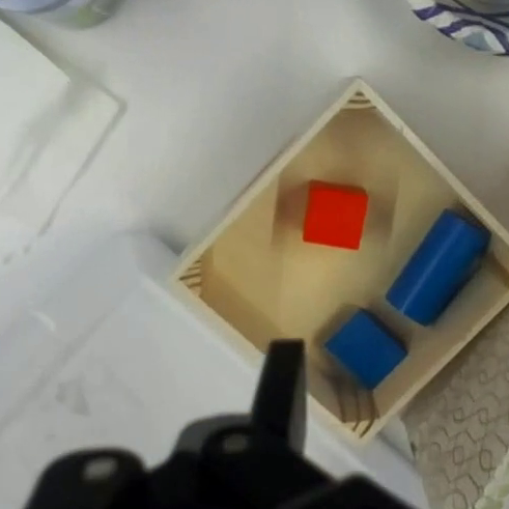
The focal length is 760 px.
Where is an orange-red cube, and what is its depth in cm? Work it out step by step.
Pixel: (335, 214)
Edges: (330, 247), (339, 183)
Size in pixels = sqrt((339 - 330)^2 + (247 - 183)^2) = 65 px
Real size ≈ 3.4 cm
Depth = focal length * real size / size in pixels = 760 * 3.4 / 65 = 39.8 cm
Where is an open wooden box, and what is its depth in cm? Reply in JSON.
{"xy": [220, 317], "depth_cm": 41.3}
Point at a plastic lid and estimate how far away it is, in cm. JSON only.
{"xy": [80, 405], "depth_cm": 42.8}
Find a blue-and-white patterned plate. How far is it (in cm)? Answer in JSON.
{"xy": [504, 41], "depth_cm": 37.9}
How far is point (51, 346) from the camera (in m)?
0.38
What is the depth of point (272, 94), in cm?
40.7
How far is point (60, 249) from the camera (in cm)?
41.5
